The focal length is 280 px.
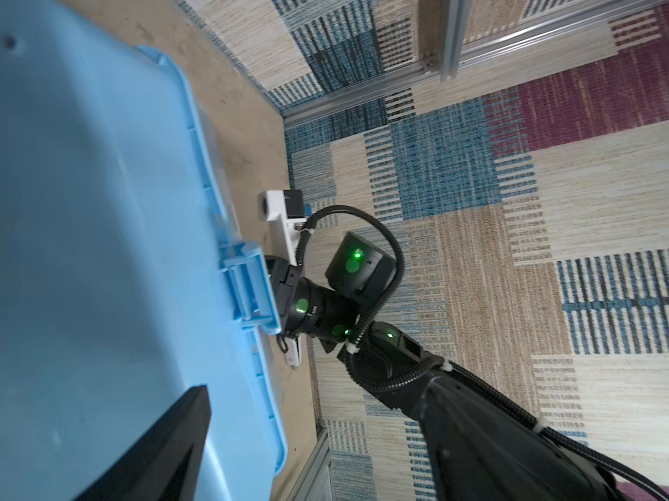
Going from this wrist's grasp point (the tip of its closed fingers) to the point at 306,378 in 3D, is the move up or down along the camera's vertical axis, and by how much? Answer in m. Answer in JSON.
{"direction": "down", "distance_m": 0.211}

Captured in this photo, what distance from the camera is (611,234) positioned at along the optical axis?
21.11 inches

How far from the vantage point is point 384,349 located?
0.303 meters

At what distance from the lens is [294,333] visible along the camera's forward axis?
12.38 inches

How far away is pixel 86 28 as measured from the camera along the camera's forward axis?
9.8 cm

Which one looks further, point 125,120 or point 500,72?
point 500,72

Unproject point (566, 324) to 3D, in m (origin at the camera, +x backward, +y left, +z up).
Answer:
(-0.553, -0.424, -0.126)

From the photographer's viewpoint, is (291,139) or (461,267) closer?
(461,267)

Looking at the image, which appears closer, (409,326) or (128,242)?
(128,242)

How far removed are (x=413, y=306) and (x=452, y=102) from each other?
1.391ft

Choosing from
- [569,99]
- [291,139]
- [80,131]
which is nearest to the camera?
[80,131]

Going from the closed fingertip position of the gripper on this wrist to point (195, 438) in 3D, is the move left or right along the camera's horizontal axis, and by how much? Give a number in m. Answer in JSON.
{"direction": "left", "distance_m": 0.034}

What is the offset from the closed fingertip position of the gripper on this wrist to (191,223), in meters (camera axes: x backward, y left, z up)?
(-0.045, 0.067, 0.061)

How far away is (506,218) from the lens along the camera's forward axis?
58.5 centimetres

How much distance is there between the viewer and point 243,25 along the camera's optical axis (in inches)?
17.89

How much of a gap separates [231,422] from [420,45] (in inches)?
26.89

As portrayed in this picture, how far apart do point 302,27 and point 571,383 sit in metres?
0.773

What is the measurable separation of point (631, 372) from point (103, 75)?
0.776 meters

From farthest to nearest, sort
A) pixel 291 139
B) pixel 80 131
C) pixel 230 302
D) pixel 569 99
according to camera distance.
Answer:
pixel 291 139 → pixel 569 99 → pixel 230 302 → pixel 80 131

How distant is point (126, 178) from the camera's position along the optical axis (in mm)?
107

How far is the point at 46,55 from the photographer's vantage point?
8.8 centimetres

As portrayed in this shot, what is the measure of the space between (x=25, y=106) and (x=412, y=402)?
0.338 metres

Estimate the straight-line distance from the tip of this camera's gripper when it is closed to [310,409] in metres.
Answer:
0.587

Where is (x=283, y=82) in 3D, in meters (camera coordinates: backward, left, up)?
(-0.612, 0.117, 0.352)

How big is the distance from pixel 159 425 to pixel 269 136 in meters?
0.586

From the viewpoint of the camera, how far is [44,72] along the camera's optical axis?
3.49 inches

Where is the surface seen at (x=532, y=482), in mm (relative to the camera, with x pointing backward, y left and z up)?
(-63, -41, -45)
